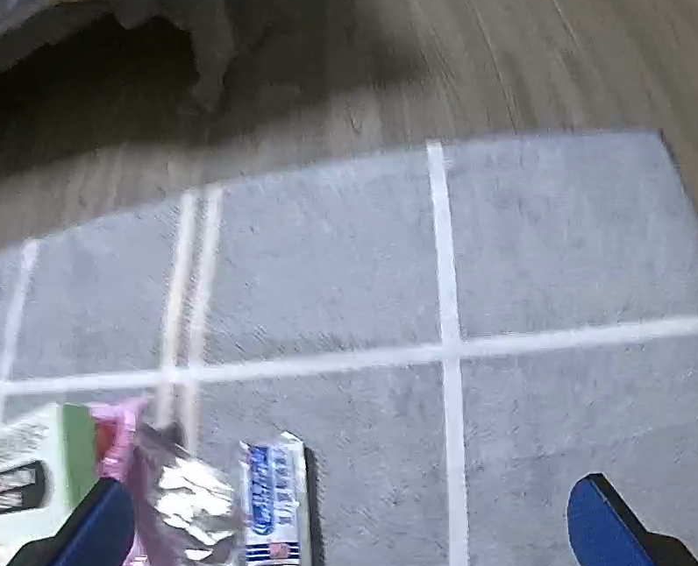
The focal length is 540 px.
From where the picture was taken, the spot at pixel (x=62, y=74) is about 81 centimeters away.
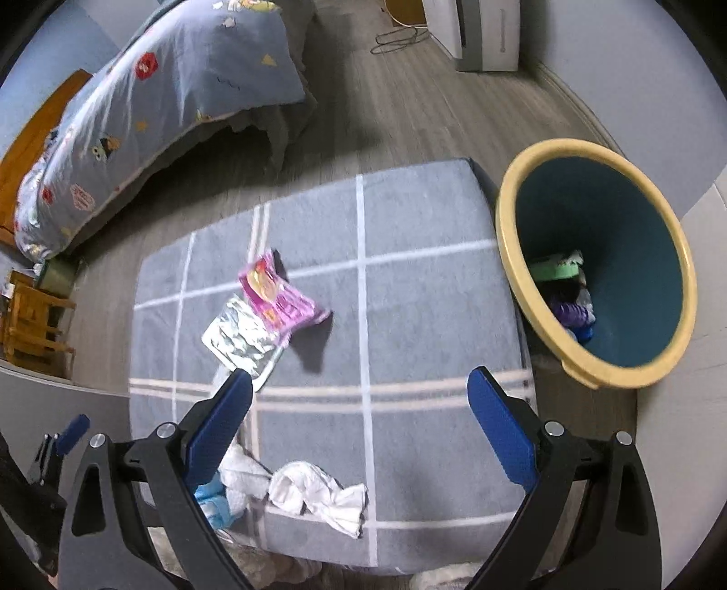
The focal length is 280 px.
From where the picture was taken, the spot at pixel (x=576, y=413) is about 34 centimeters away.
